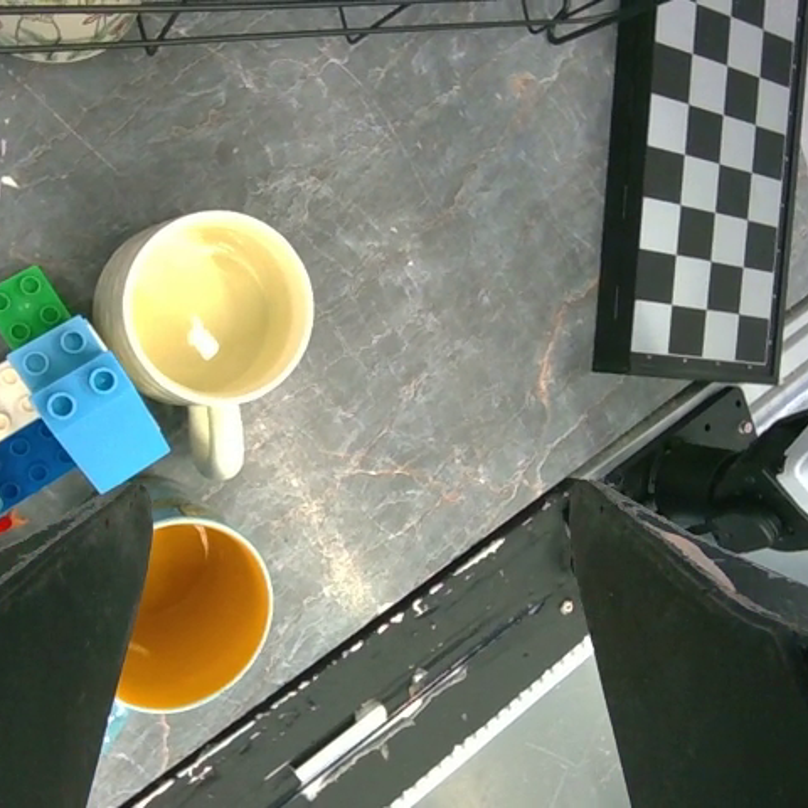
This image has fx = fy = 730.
> If the pale yellow cup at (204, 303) started tipping sideways toward the green toy block at (26, 310), which side of the pale yellow cup, right or left as the camera sees it, would need a brace? Format: JSON
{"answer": "left"}
> Suppose the green toy block at (26, 310) is pushed on its left side, camera view. Does it slide toward the pale yellow cup? Format: JSON
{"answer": "yes"}
